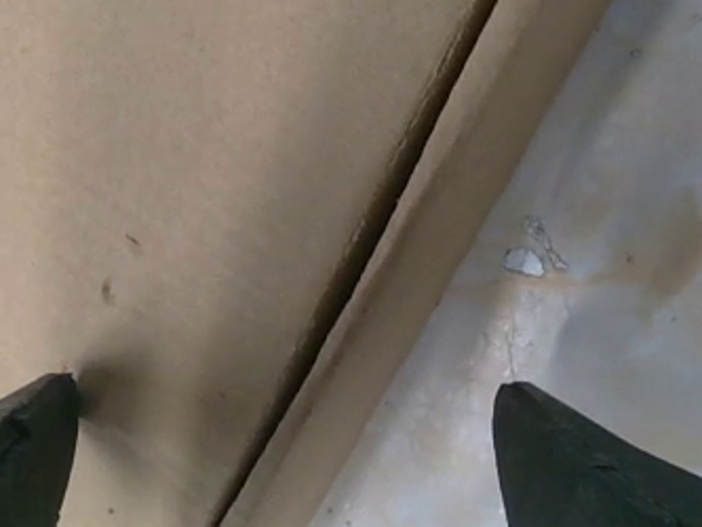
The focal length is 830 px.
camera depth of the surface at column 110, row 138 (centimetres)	13.4
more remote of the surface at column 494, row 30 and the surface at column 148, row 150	surface at column 148, row 150
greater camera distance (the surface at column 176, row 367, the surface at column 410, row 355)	surface at column 410, row 355
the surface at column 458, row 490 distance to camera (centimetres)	18.6
